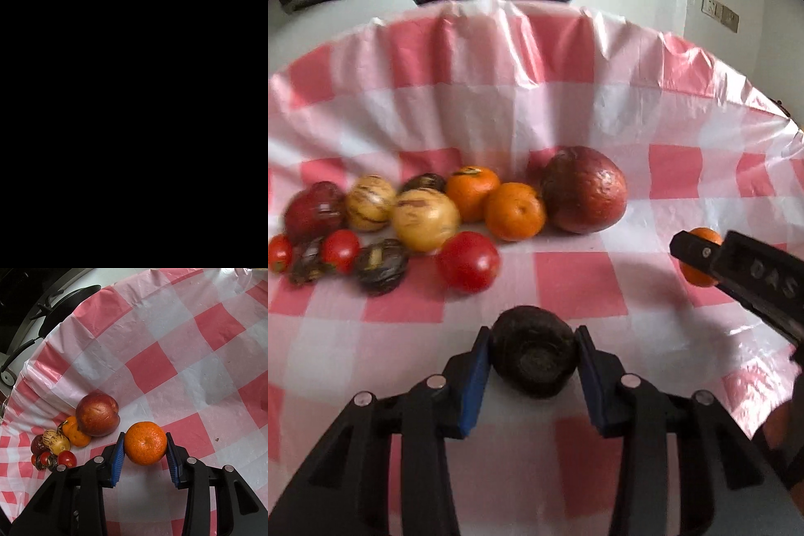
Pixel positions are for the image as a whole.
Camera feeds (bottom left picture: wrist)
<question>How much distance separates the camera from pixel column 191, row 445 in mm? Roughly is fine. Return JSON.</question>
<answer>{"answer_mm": 117}</answer>
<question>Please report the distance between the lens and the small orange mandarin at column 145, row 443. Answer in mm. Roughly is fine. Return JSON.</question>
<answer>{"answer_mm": 100}</answer>
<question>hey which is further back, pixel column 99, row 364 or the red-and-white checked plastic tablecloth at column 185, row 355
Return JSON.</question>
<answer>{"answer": "pixel column 99, row 364"}</answer>
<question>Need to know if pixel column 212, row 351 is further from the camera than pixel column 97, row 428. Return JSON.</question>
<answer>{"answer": false}</answer>
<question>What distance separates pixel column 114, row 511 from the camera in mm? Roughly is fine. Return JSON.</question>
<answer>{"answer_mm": 102}</answer>
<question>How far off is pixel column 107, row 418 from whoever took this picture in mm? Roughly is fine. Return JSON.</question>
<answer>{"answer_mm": 162}</answer>
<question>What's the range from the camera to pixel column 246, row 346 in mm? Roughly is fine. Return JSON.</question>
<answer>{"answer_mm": 90}</answer>
